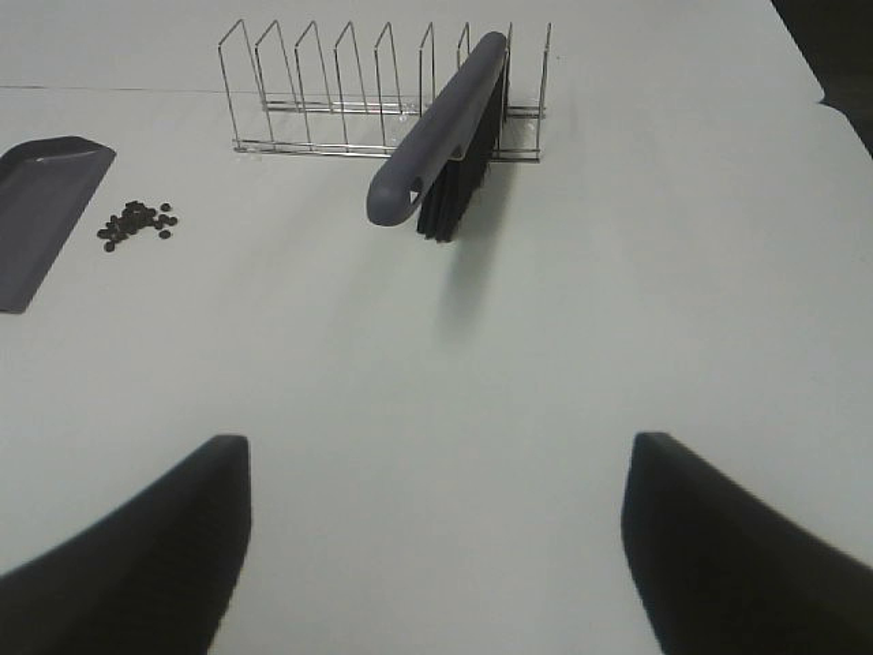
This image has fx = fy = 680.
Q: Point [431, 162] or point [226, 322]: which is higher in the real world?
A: point [431, 162]
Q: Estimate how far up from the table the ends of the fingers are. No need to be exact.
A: 259 millimetres
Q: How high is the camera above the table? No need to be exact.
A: 366 millimetres
